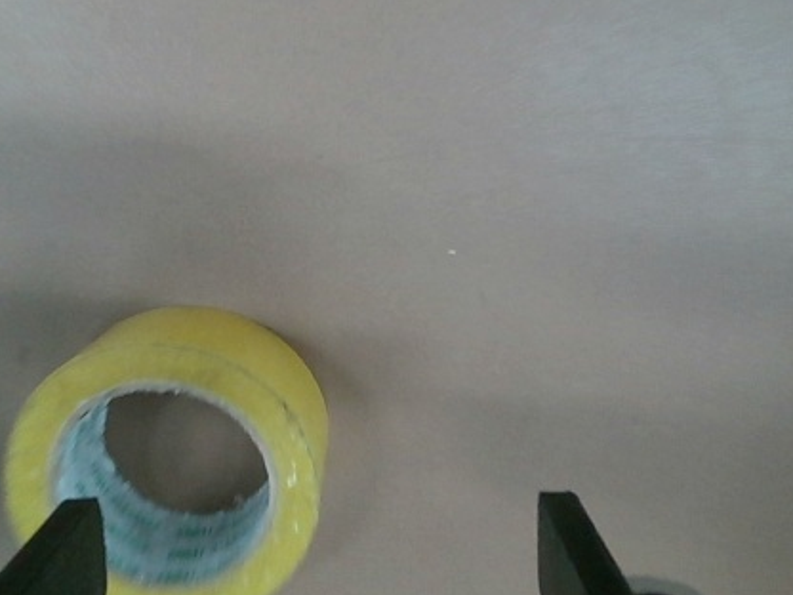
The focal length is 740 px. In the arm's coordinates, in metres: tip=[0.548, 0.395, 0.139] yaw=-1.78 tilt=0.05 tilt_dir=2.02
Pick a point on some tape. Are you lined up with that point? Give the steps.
Tape: pixel (182, 569)
Spot straight below the gripper: (352, 339)
Gap right in the picture ≈ -0.063 m
Gap up in the picture ≈ -0.078 m
Picture right, in the arm's axes = (cos(yaw), sin(yaw)) = (cos(-1.78), sin(-1.78)) = (-0.208, -0.978)
Picture up, in the arm's axes = (-sin(yaw), cos(yaw)) = (0.978, -0.208)
Move = gap right × picture right + gap up × picture up = -0.063 × (-0.208, -0.978) + (-0.078) × (0.978, -0.208) = (-0.063, 0.078) m
Target = tip + move = (0.548, 0.395) + (-0.063, 0.078) = (0.485, 0.473) m
Length of the move = √((-0.063)² + 0.078²) = 0.100 m
Lined up (within 0.02 m)? 0.100 ≥ 0.02, so no
